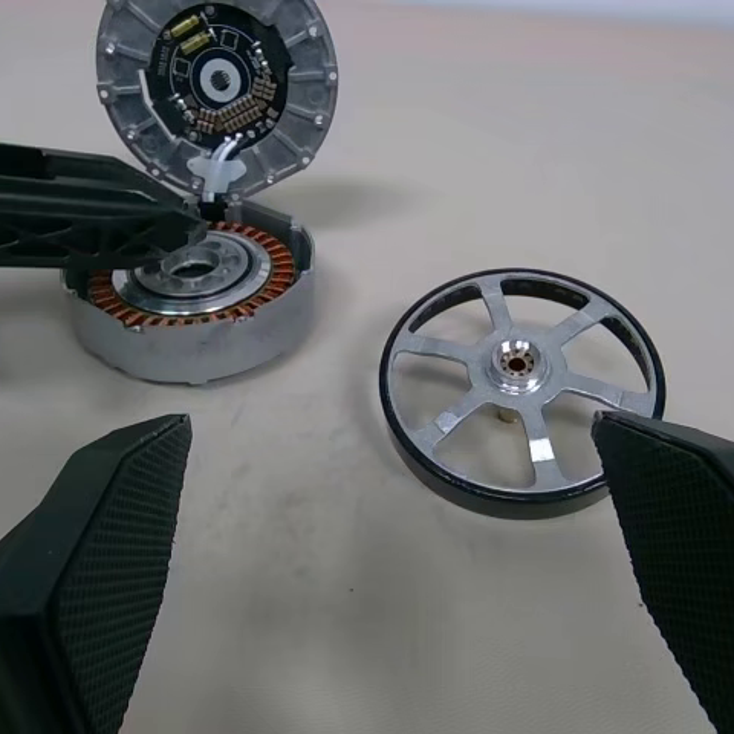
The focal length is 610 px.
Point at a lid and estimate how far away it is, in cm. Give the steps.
Location: (217, 92)
Edge pixels: (101, 100), (335, 100)
Span in pixels = 335 - 101 = 234 px
True span: about 9.2 cm
Distance from the camera = focal length * true span / span in pixels = 610 * 9.2 / 234 = 24.0 cm
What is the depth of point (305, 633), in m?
0.15
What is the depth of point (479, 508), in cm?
17.5
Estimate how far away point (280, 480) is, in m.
0.18
